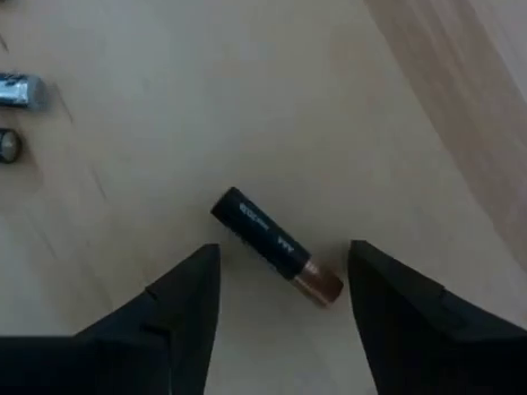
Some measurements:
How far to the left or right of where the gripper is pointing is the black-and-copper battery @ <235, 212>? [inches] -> left: 0.5
